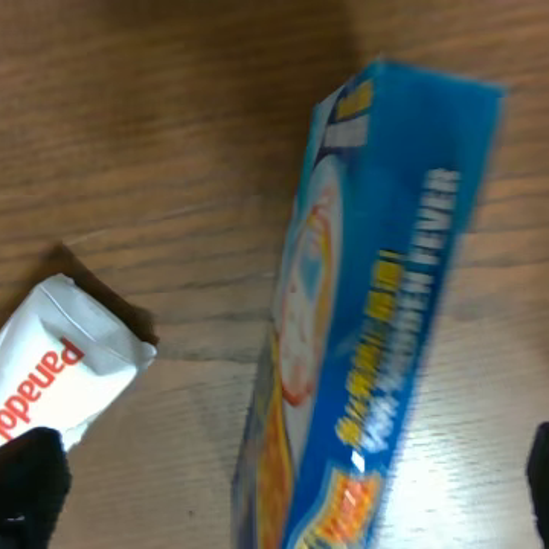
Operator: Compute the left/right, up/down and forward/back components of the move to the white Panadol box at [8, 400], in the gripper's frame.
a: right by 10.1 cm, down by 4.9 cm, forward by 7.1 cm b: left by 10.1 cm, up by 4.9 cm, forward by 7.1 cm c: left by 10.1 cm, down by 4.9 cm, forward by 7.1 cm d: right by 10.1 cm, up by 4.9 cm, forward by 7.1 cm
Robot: c
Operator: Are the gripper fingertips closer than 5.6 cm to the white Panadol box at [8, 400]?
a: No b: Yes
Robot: a
